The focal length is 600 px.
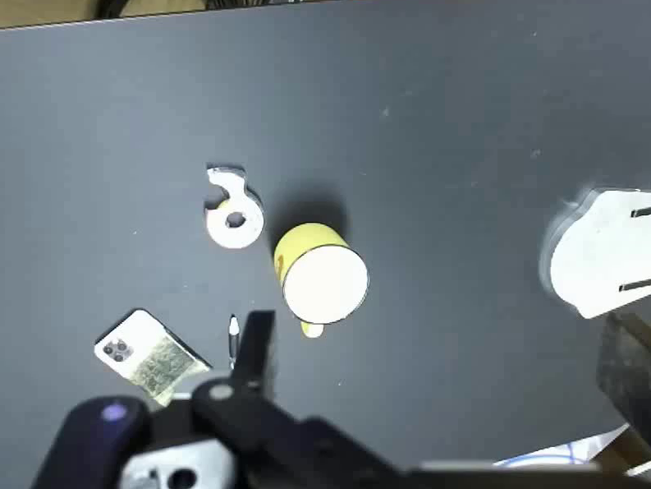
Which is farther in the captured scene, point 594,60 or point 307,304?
point 594,60

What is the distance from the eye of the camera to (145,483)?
0.108 m

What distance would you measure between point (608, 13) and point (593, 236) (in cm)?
27.6

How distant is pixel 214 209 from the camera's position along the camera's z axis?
666mm

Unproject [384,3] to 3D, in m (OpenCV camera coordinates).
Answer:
(0.062, -0.250, 0.635)

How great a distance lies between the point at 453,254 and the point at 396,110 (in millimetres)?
207

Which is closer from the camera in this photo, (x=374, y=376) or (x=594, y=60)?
(x=594, y=60)

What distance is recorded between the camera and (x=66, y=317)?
0.669 metres

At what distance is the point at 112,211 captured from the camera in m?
0.639

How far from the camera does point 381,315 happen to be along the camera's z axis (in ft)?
2.564

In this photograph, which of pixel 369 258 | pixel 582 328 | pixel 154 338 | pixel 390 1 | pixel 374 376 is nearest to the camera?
pixel 390 1

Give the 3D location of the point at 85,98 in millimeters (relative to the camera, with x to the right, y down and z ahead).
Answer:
(-233, -142, 592)

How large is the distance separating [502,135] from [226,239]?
0.353 meters

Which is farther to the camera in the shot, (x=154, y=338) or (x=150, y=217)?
(x=154, y=338)

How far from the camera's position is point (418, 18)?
0.649 meters

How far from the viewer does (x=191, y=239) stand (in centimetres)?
67.4

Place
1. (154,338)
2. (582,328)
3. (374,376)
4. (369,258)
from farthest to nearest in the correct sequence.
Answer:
(582,328), (374,376), (369,258), (154,338)

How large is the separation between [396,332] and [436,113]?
0.947ft

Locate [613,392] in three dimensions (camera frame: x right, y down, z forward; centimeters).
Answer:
(7.4, 3.8, 15.3)

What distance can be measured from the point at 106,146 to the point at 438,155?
0.370 metres

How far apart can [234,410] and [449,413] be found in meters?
0.828

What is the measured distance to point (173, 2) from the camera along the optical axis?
4.023ft

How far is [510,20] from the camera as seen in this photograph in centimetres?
67.9
